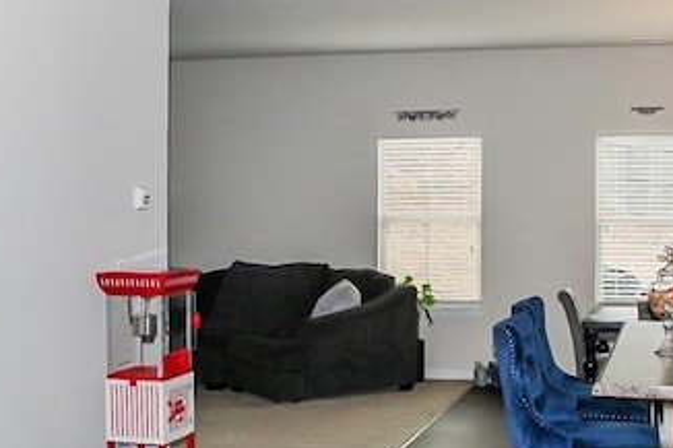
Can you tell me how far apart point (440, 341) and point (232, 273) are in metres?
1.78

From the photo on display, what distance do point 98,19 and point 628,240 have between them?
508 cm

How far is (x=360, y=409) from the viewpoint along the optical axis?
770cm

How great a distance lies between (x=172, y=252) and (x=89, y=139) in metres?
5.10

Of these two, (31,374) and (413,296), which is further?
(413,296)

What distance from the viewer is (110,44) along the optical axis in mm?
5040

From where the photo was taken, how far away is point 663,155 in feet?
28.2

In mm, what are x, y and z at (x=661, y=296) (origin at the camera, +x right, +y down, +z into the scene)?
(1284, 285, 4303)

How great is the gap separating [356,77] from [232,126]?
117 cm

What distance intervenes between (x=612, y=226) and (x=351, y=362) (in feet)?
7.73

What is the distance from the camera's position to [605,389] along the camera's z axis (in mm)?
3315

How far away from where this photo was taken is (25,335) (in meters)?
4.43

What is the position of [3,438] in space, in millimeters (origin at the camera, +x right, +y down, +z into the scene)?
(-1249, 809, 4302)

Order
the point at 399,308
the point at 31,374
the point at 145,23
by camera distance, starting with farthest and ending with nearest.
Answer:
the point at 399,308 > the point at 145,23 > the point at 31,374

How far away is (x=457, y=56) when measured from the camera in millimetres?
8992

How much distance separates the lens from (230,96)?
379 inches

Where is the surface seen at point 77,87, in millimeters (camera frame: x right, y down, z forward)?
(-1081, -571, 4789)

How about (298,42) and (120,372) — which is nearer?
(120,372)

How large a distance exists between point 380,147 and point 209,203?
160cm

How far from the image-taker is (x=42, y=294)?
4.53m

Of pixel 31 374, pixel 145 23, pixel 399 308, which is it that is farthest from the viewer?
pixel 399 308

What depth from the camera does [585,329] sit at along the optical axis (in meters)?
6.22

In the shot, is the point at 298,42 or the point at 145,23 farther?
the point at 298,42
